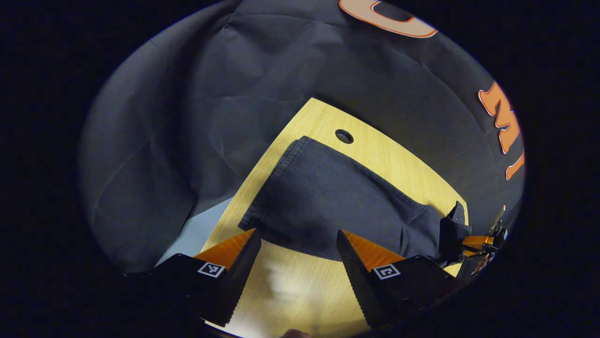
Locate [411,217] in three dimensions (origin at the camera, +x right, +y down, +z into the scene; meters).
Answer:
(0.270, 0.125, 0.274)

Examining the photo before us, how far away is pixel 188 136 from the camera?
1.342 feet

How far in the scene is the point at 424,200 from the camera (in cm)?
34.7

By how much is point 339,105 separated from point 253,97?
11.30 inches

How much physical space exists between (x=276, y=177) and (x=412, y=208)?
32.6 centimetres

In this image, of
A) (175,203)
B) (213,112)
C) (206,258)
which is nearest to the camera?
(206,258)

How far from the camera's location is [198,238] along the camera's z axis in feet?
2.274

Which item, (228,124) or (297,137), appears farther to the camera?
(228,124)

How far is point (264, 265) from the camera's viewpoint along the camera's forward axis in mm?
171

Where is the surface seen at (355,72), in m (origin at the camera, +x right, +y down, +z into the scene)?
(0.150, -0.302, 0.303)

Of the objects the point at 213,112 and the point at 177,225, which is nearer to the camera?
the point at 213,112

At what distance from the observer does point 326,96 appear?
424 mm

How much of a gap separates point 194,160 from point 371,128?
2.261 ft

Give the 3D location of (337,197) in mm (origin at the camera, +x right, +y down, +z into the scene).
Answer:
(70, 56, 269)

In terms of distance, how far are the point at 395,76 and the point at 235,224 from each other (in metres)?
0.509

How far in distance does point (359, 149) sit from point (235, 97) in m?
0.430

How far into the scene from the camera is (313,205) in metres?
0.247

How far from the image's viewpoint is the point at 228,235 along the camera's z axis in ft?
0.585

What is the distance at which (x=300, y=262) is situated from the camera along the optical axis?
0.188m

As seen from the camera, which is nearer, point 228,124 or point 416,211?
point 416,211

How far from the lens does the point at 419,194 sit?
13.93 inches

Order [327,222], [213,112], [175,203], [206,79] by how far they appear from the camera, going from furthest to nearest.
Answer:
[175,203]
[213,112]
[206,79]
[327,222]

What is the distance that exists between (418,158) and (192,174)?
978mm
